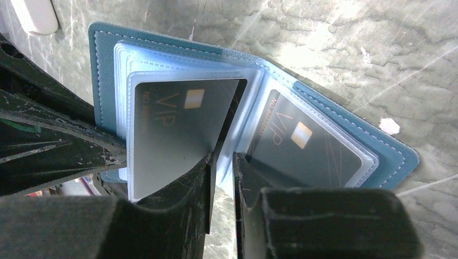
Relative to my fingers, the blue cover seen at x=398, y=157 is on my right.
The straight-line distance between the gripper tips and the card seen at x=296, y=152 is 2.0 inches.
